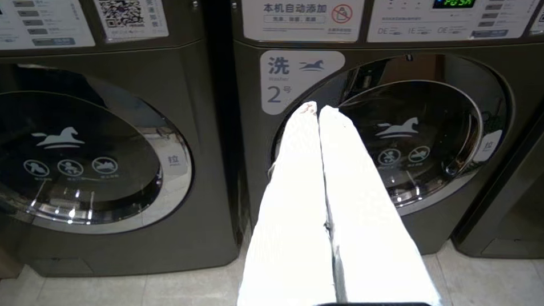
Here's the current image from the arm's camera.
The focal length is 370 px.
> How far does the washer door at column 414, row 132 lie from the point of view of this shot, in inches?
32.7 inches
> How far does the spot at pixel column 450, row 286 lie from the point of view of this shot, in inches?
48.5 inches
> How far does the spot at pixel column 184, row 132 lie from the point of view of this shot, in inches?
31.2 inches
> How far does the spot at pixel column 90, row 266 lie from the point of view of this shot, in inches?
47.6 inches
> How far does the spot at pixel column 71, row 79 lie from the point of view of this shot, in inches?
26.6 inches
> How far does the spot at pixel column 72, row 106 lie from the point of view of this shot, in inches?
28.7 inches
